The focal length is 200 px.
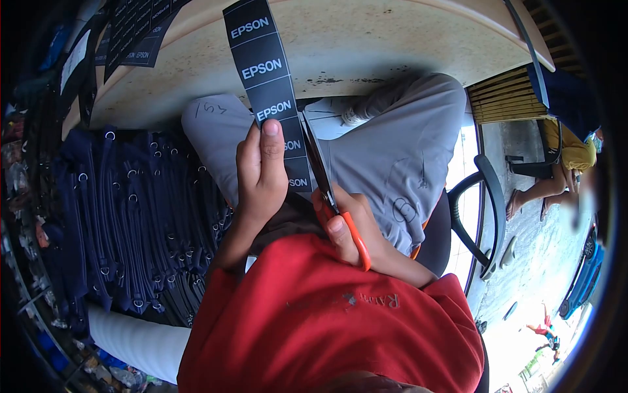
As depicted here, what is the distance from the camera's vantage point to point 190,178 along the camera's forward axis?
562mm

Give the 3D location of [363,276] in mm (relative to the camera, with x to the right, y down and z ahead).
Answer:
(91, 116, 274)

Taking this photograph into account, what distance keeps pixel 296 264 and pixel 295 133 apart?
0.615ft

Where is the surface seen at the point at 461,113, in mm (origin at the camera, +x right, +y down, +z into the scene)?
(349, -186, 309)

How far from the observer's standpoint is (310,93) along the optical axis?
2.066 feet

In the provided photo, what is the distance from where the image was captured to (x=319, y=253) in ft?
0.982

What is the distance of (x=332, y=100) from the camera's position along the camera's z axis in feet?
2.700

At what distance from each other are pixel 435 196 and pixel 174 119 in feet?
2.448

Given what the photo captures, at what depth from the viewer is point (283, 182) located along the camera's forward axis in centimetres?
19.5

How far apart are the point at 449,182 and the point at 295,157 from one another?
102.9cm

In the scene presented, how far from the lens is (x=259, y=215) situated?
219 millimetres

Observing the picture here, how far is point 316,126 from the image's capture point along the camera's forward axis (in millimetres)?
841

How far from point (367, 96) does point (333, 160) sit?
40.2 centimetres

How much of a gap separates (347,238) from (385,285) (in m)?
0.132

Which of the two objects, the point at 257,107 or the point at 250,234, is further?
the point at 250,234

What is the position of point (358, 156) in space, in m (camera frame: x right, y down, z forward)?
(0.104, -0.078, 0.359)

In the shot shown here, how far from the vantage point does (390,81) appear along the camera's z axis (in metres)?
0.490

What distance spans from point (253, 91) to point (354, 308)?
0.252 m

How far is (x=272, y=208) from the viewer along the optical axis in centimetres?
21.5
